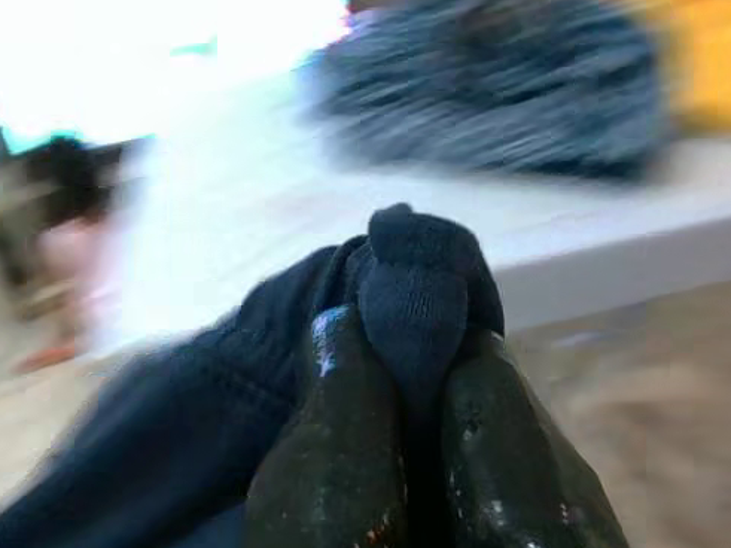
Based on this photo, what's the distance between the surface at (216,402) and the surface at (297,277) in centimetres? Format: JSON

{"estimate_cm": 2.7}

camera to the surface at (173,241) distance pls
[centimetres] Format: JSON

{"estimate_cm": 37.6}

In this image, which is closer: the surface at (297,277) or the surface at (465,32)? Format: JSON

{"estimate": "surface at (297,277)"}

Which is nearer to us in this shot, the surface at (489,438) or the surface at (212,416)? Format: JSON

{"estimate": "surface at (489,438)"}

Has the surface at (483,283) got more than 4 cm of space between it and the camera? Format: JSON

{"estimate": true}

